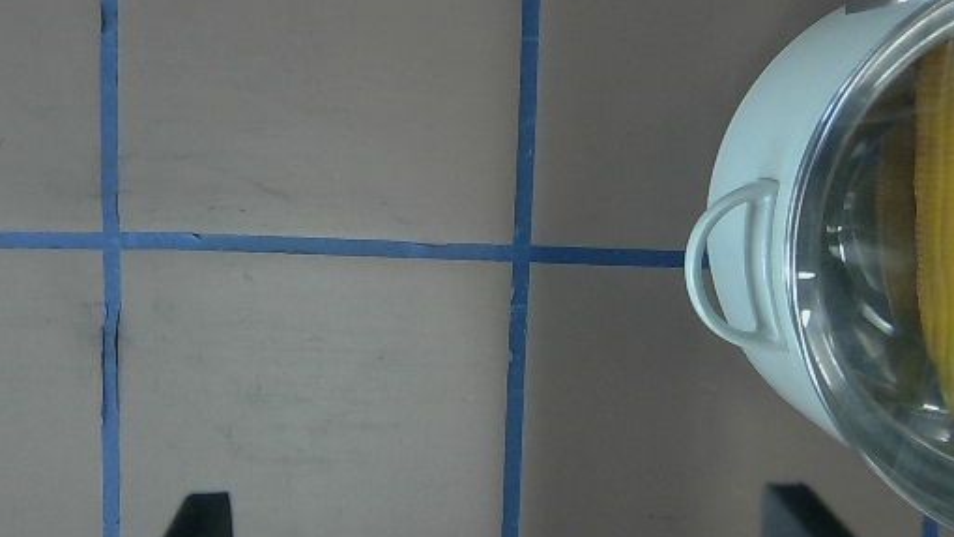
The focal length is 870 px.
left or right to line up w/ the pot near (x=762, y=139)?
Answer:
right
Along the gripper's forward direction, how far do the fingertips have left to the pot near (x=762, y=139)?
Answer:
24.3 cm
